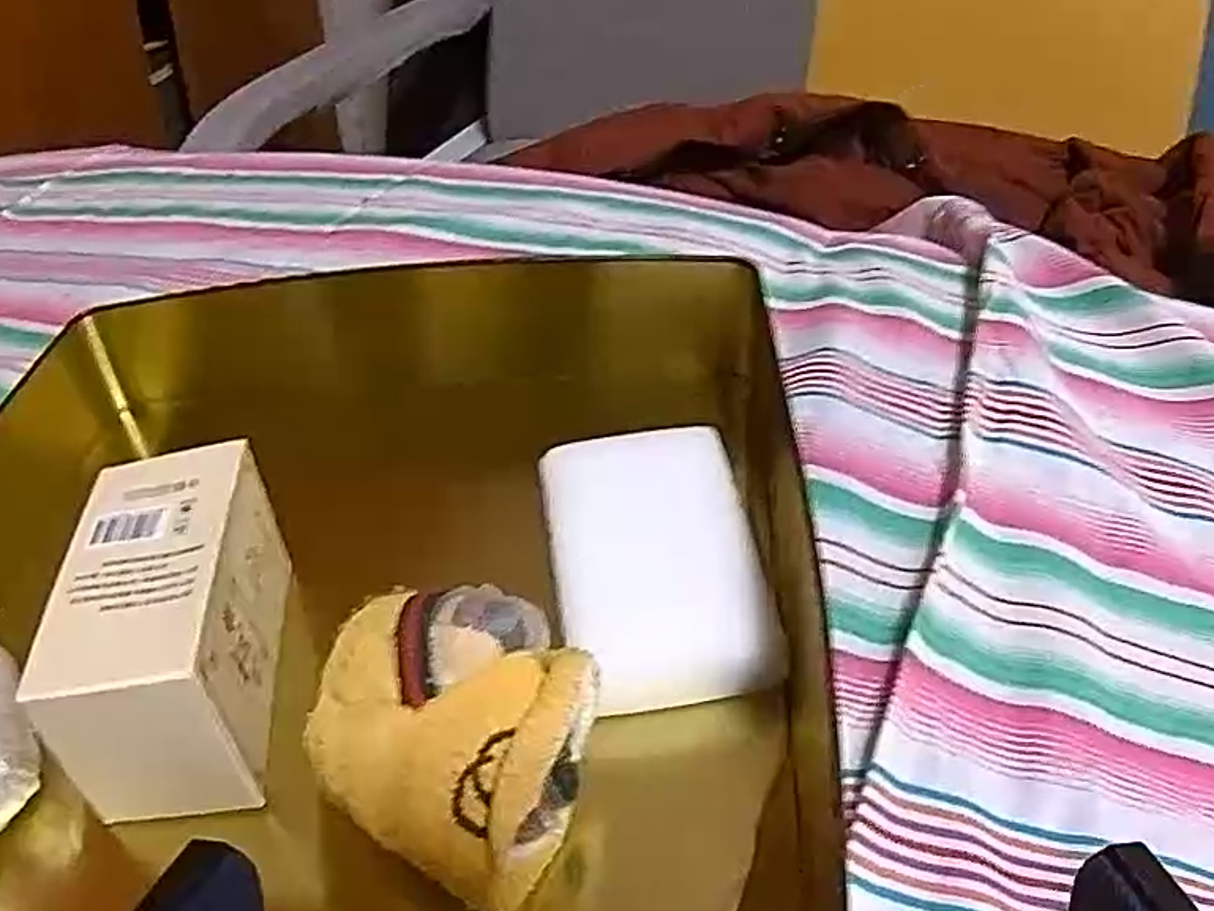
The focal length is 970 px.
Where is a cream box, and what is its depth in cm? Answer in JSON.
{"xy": [164, 641], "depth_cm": 19.1}
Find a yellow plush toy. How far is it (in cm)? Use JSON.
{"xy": [464, 752], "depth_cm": 18.4}
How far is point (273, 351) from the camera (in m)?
0.323
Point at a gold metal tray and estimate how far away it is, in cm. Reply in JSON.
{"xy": [417, 341], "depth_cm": 32.4}
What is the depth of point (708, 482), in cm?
27.3
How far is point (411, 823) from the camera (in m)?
0.183
